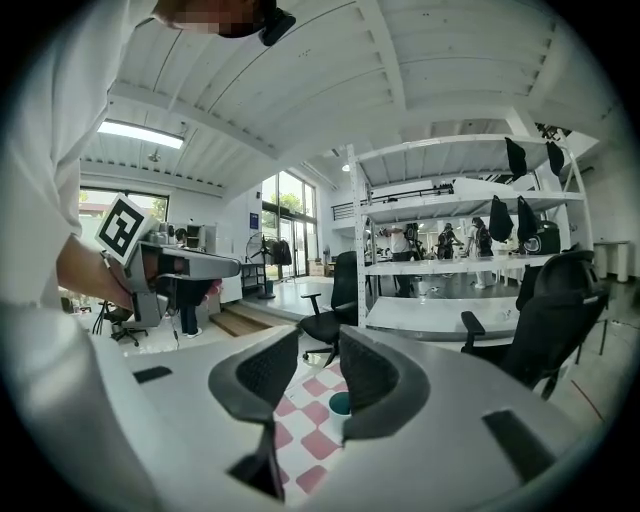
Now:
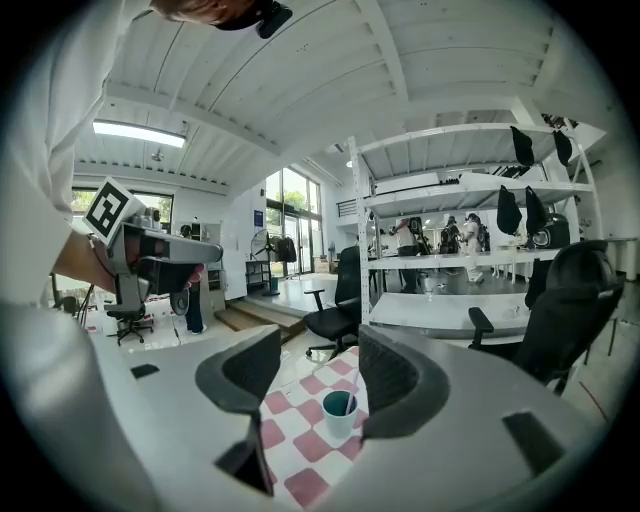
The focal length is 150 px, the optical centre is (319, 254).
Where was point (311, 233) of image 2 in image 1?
[306, 236]
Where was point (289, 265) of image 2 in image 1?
[284, 268]
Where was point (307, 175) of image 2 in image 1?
[303, 178]
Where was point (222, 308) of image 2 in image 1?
[217, 311]
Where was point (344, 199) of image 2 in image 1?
[339, 202]
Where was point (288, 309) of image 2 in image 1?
[284, 313]
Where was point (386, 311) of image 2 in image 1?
[382, 315]
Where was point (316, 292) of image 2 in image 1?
[313, 296]
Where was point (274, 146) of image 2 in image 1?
[272, 150]
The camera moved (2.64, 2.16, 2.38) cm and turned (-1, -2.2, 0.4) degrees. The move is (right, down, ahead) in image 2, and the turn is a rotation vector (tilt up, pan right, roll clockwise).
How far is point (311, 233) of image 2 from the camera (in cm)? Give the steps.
Match in image 1: (306, 236)
Lens distortion: small
With the camera's turn undone = (306, 236) rotated by (1, 2.2, -0.4) degrees = (312, 233)
Shift in x = 312 - 311 = 1 px, too small to triangulate
Estimated depth ≈ 592.7 cm
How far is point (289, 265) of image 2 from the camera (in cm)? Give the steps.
Match in image 1: (284, 268)
Lens distortion: small
With the camera's turn undone = (284, 268) rotated by (1, 2.2, -0.4) degrees = (290, 265)
Shift in x = 290 - 289 = 1 px, too small to triangulate
Estimated depth ≈ 504.8 cm
